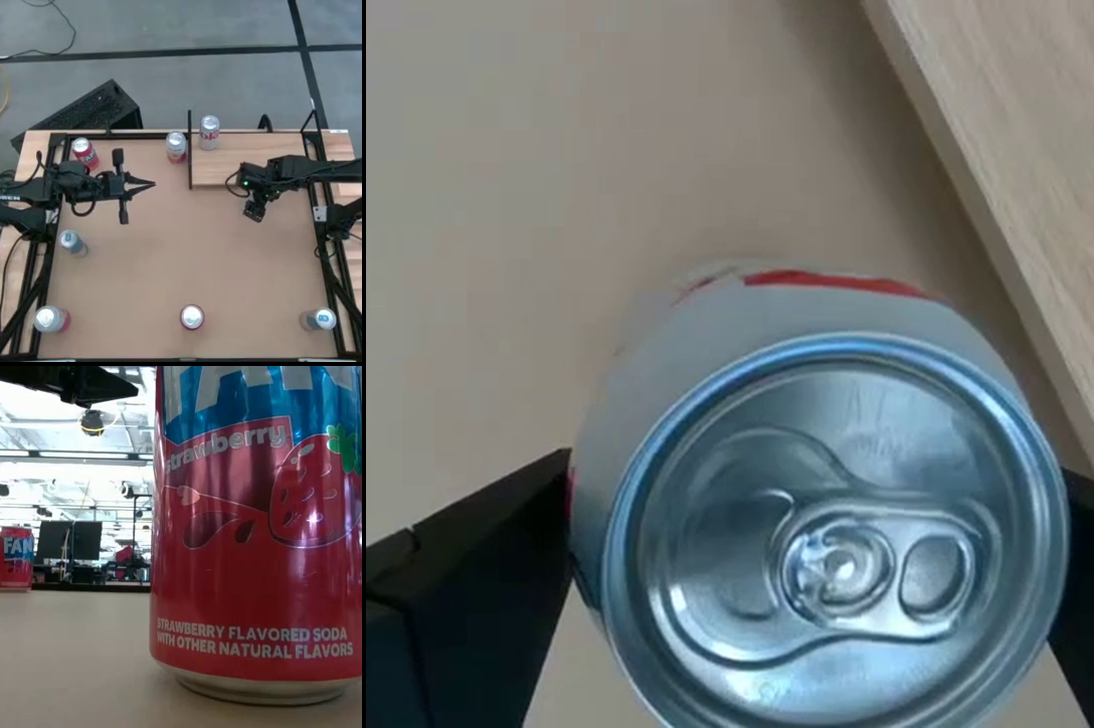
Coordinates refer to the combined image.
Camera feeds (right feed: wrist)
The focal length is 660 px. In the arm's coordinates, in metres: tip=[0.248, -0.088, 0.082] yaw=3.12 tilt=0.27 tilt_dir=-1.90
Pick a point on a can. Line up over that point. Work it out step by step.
Can: at (818, 530)
Going straight down, the gripper lands at: (800, 480)
Error right in the image: about -0.003 m
Error up in the image: about 0.002 m
Image right, in the arm's axes = (cos(yaw), sin(yaw)) = (cos(3.12), sin(3.12)) = (-1.000, 0.022)
Image up, in the arm's axes = (-sin(yaw), cos(yaw)) = (-0.022, -1.000)
Move = error right * image right + error up * image up = -0.003 * (-1.000, 0.022) + 0.002 * (-0.022, -1.000) = (0.003, -0.002) m
Goal = tip + move = (0.248, -0.088) + (0.003, -0.002) = (0.251, -0.090) m
Distance to move = sqrt(0.003^2 + (-0.002)^2) = 0.004 m
Already lined up (within 0.02 m)? 0.004 < 0.02, so yes
